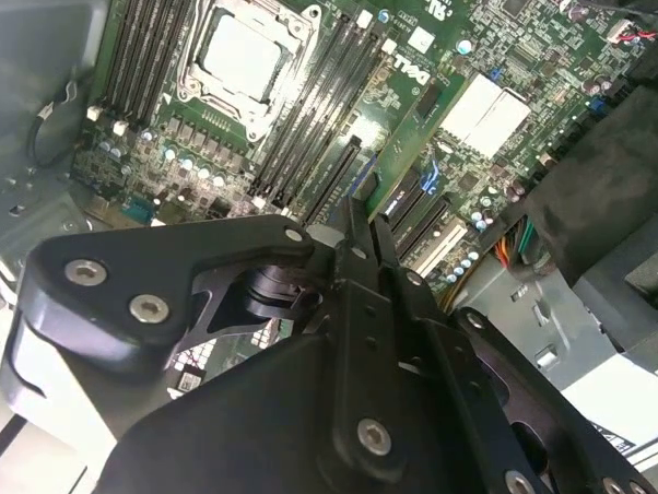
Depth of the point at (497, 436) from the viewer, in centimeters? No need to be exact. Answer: 8 cm from the camera.
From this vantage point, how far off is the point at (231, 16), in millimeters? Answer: Around 273 mm.
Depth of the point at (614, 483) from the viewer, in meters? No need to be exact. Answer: About 0.08 m.
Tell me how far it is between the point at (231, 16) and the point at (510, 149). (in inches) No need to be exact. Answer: approx 8 in
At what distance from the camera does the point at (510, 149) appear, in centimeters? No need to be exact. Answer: 31 cm, roughly.
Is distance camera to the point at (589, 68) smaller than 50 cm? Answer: Yes.
